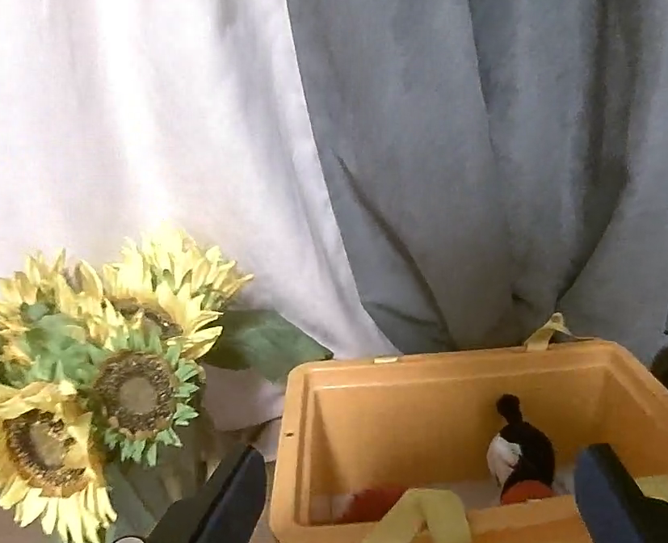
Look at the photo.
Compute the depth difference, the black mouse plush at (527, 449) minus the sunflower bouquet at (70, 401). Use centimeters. Approximately 13.1 centimeters.
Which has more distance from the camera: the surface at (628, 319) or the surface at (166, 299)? the surface at (628, 319)
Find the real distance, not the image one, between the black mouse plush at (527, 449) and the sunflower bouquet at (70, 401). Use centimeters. I'd say 30.9 centimeters.
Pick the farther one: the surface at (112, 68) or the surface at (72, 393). Looks like the surface at (112, 68).
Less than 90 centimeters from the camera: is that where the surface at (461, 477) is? yes
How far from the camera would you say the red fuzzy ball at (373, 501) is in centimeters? Somewhere near 33.5 centimeters.
